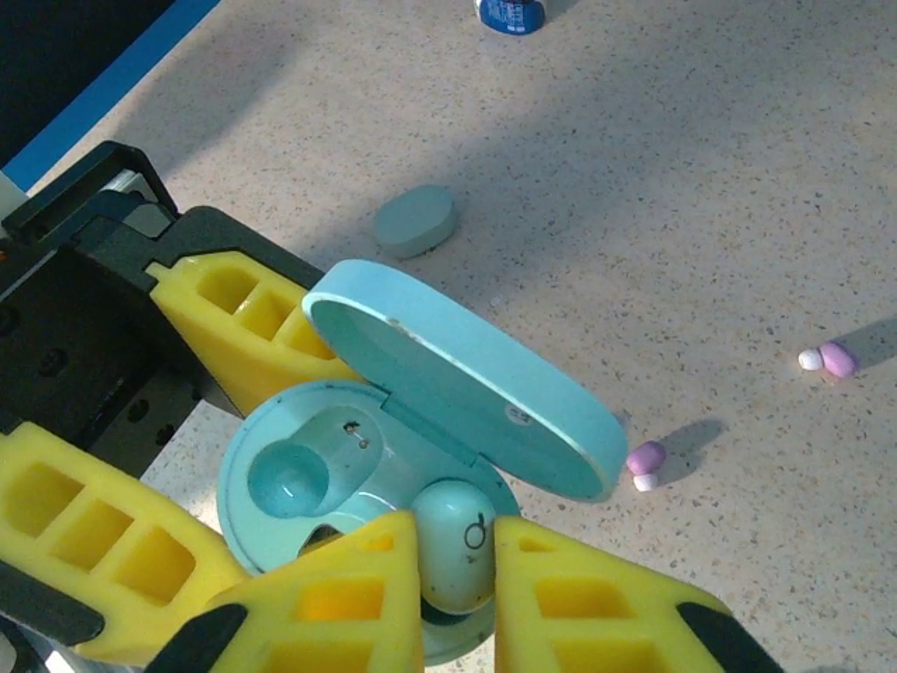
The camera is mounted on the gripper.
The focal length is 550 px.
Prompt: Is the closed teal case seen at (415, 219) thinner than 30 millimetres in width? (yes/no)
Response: no

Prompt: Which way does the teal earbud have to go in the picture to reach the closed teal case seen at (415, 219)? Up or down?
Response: up

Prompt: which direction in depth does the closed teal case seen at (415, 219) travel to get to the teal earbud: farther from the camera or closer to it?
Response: closer

